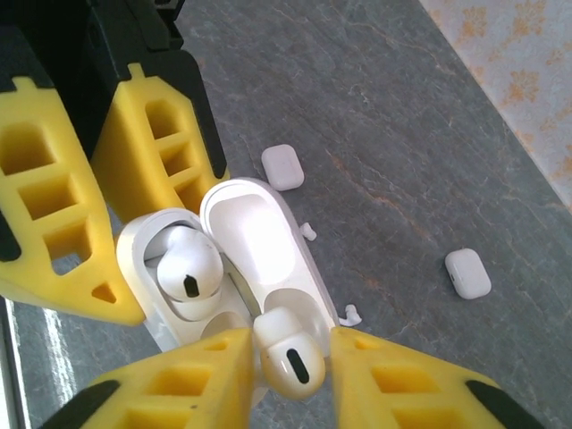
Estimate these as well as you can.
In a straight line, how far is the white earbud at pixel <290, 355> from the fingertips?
about 0.8 centimetres
